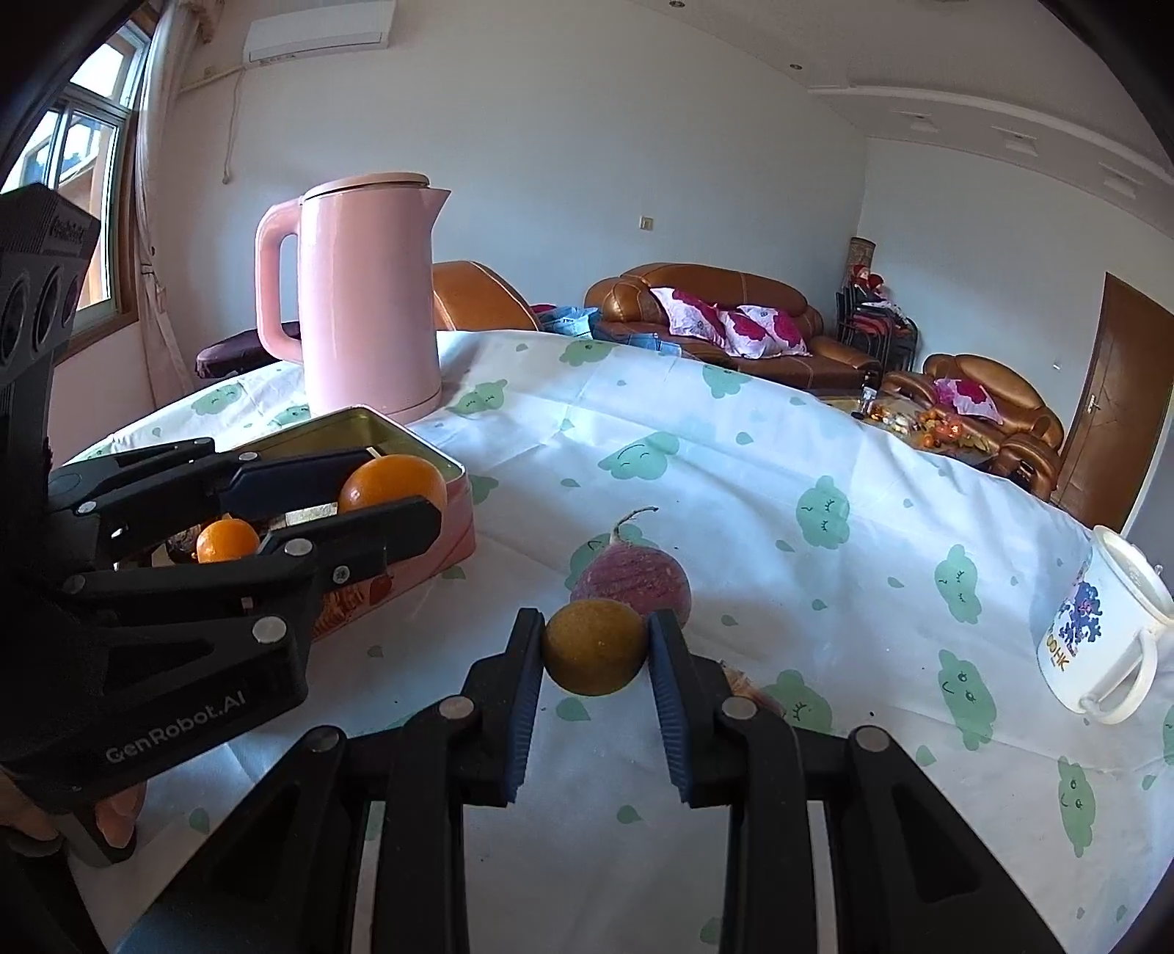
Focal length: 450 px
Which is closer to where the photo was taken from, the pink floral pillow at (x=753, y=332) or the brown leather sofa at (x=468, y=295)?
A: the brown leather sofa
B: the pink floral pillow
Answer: A
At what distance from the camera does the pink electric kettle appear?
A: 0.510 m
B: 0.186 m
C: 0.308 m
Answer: C
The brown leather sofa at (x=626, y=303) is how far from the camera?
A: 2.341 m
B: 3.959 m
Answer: A
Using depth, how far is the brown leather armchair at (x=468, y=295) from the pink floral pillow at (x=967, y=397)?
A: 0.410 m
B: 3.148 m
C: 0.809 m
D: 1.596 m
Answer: B
